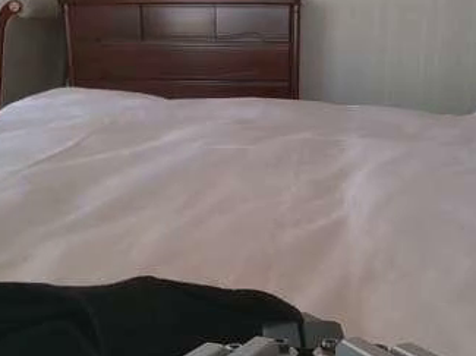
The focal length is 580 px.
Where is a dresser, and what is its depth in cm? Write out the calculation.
Position in the image: (167, 44)
Endpoints: (68, 44), (298, 44)
Span in pixels = 298 − 68 = 230 px
Real span ≈ 108.8 cm
Distance from the camera = focal length × real span / span in pixels = 580 × 108.8 / 230 = 274.4 cm
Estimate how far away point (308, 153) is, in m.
0.81
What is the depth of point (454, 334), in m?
0.37
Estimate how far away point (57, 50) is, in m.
2.96
